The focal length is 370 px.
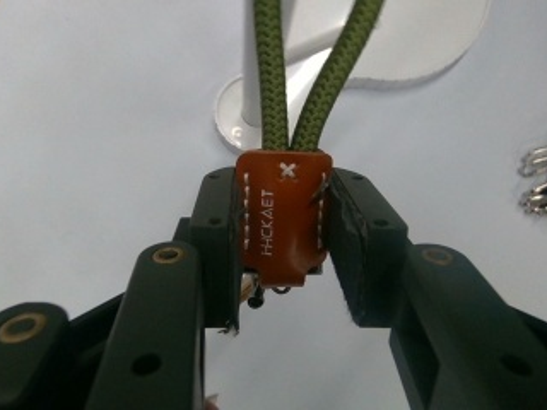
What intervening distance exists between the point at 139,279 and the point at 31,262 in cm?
22.3

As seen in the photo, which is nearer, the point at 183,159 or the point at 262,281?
the point at 262,281

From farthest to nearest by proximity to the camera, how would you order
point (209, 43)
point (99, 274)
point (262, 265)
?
point (209, 43) > point (99, 274) > point (262, 265)

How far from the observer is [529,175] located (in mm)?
282

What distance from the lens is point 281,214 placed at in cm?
10.1

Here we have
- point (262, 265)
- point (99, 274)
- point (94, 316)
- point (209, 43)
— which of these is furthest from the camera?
point (209, 43)

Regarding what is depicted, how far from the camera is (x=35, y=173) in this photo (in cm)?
24.7

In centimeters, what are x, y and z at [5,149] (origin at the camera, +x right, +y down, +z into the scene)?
(-18.5, -3.8, 24.6)

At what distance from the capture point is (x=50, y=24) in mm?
257

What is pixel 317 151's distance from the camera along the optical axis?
0.10 metres

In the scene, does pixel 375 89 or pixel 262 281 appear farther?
pixel 375 89

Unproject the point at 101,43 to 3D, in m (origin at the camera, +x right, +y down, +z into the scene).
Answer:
(-0.124, -0.116, 0.259)

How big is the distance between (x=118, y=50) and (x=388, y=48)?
0.19 metres

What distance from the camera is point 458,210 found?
27.4cm

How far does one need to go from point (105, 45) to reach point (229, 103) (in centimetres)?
10.1

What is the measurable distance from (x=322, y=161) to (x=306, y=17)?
0.20 metres

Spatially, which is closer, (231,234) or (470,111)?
(231,234)

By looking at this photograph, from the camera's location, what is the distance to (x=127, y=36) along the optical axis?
262 mm

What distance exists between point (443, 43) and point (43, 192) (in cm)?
30.3

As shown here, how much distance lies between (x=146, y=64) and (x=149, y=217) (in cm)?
11.1

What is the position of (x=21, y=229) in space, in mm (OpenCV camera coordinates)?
(-171, 17, 242)

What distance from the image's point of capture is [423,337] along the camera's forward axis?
2.82 inches

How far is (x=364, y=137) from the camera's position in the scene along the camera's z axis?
0.27 meters
